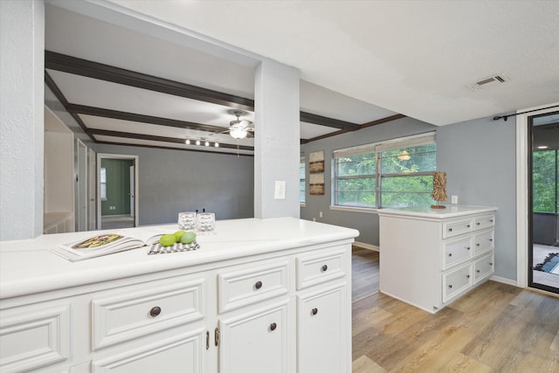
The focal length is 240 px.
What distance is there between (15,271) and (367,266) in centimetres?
363

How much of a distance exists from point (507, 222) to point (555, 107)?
1.33 m

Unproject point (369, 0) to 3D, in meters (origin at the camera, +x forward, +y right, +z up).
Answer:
(1.12, 0.43, 0.89)

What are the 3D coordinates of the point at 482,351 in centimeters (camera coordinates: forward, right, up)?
(172, 148, -121)

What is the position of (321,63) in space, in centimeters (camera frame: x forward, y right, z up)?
(169, 30, 88)

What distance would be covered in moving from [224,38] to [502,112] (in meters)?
3.30

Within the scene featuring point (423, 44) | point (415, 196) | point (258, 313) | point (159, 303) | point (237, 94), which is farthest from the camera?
point (415, 196)

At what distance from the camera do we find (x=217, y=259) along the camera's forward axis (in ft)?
2.84

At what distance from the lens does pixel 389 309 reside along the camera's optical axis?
231cm

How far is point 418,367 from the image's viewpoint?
5.18 feet

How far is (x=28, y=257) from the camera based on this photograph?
78cm

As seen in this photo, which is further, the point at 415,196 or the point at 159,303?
the point at 415,196

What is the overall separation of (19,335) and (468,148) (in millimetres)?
4182

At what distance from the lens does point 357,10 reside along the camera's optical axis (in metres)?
1.19

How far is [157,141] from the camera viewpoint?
19.4ft

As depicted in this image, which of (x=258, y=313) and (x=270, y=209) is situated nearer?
(x=258, y=313)

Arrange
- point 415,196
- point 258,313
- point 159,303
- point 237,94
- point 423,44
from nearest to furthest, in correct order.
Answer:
point 159,303 < point 258,313 < point 423,44 < point 237,94 < point 415,196

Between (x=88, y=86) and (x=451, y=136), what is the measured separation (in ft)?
15.3

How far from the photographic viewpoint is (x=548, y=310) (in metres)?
2.24

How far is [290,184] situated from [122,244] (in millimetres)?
1085

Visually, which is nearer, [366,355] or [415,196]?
[366,355]

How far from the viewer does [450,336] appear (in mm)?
1887

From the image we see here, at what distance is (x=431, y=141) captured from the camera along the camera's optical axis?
3.58 m
